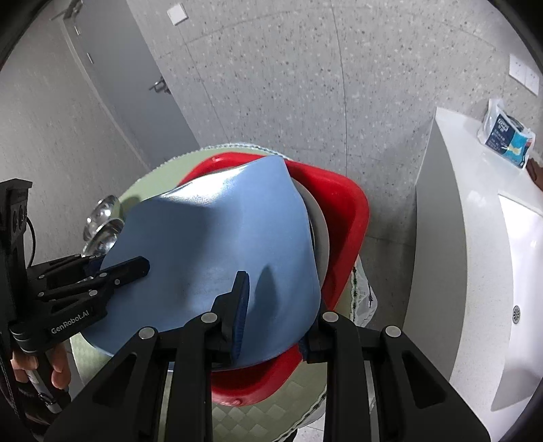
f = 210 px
The camera depth at the spot at (206, 110) is 88.2 cm.
Comparing the spot at (138, 237) and the spot at (380, 247), the more distant object is the spot at (380, 247).
Along the camera's viewing axis, the spot at (311, 147) is 85.6 cm out.
Looking through the camera, the spot at (132, 179) is about 154.3 cm away.
